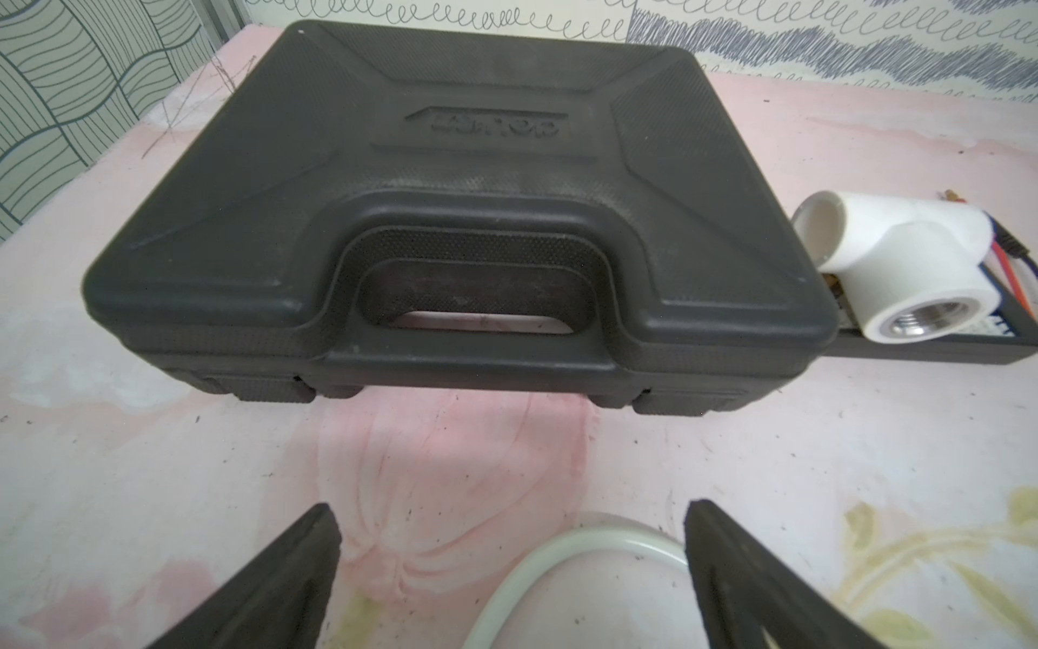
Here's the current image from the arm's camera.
Prompt: For my lab report, what is the width of the black tool case? Answer in a sentence.
Response: The real-world width of the black tool case is close to 217 millimeters.

Prompt: Tell me the distance between the camera and the black tool case. Answer in a sentence.
Response: The distance from the camera to the black tool case is 127 millimeters.

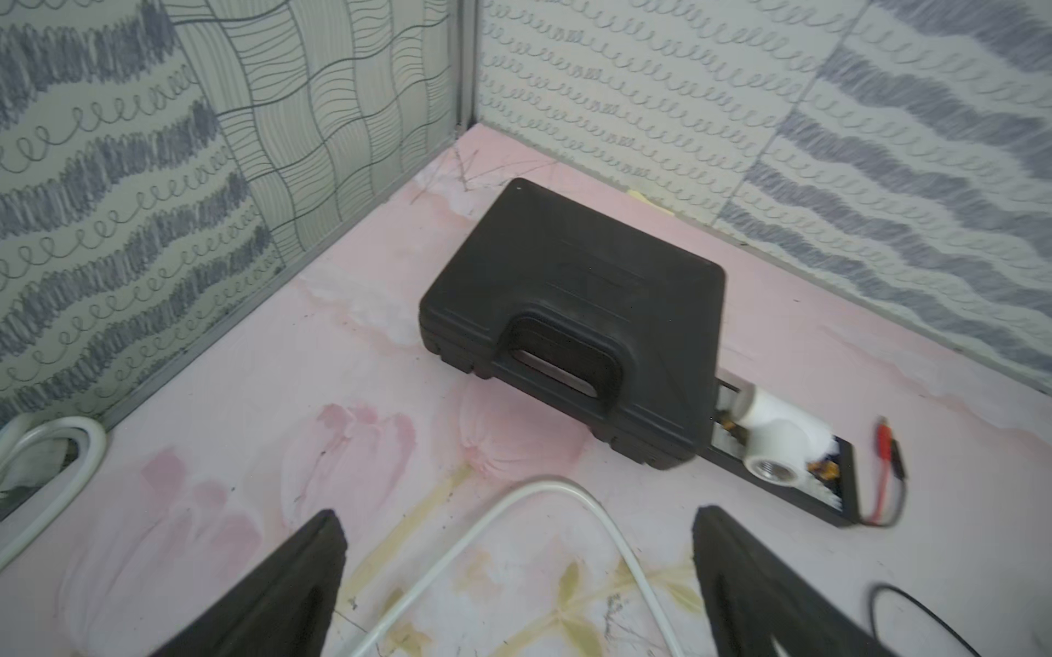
Prompt: For my lab report, what is the width of the black case? Answer in a sentence.
Response: The real-world width of the black case is close to 226 millimeters.

Prompt: Tell me the distance between the camera and the black case. Answer in a sentence.
Response: The distance from the camera to the black case is 298 millimeters.

